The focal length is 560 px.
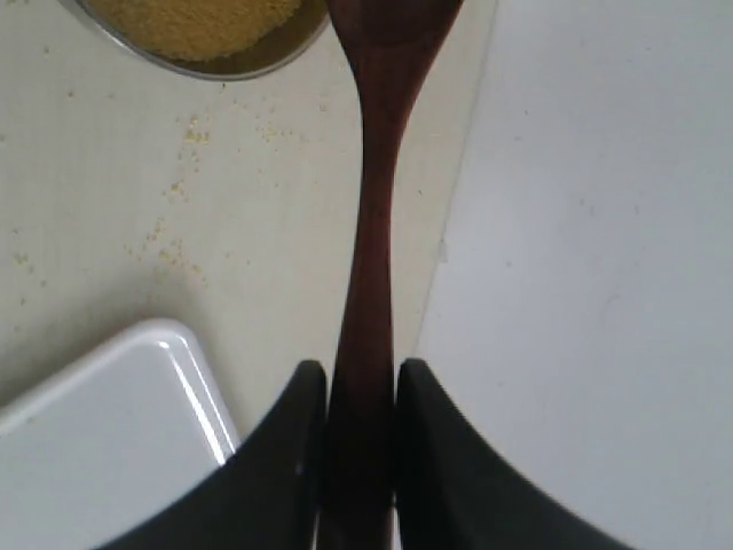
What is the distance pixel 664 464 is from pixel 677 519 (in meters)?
0.037

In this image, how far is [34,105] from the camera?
0.772 feet

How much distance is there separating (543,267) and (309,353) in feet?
0.631

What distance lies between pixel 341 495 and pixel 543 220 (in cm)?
37.8

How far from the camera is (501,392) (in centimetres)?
47.7

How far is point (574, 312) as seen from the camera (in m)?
0.429

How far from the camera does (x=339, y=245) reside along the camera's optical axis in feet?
1.316

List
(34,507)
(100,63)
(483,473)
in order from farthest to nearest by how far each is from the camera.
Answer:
(34,507) > (100,63) > (483,473)

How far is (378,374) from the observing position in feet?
0.330

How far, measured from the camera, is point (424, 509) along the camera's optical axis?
3.16 inches

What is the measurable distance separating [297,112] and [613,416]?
310mm

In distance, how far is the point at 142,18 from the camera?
0.696 feet

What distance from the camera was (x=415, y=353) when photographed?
1.737 feet

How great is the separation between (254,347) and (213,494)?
31.0cm

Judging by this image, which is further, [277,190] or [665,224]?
[665,224]

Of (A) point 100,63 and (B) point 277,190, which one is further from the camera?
(B) point 277,190

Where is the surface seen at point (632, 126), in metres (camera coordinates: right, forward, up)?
(0.184, 0.389, 0.085)

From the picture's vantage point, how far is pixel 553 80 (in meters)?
0.424

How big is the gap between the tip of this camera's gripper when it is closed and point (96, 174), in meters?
0.200

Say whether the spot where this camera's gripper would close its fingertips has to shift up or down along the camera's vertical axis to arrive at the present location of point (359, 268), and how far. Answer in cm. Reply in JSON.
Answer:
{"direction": "up", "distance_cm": 2.9}

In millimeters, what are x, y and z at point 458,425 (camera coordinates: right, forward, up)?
(15, 90, -28)

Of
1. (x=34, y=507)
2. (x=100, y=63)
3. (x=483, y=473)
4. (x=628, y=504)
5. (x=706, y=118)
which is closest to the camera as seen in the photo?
(x=483, y=473)

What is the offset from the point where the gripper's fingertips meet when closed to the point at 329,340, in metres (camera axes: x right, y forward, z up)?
(-0.026, 0.308, -0.036)

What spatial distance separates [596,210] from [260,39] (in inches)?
10.80

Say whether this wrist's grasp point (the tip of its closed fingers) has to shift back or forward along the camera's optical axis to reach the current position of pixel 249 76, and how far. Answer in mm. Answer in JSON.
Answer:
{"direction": "forward", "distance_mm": 110}

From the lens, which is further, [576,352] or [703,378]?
[576,352]

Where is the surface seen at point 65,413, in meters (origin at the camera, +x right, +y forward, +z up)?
(-0.151, 0.289, -0.082)
